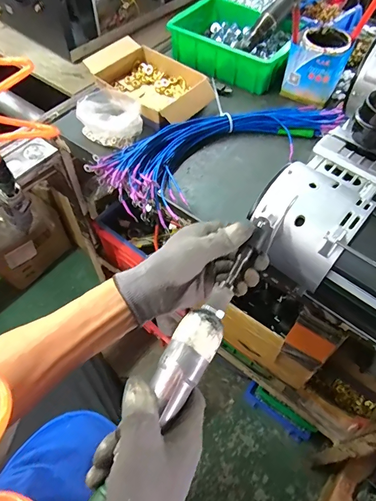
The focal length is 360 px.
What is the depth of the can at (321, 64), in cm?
68.2
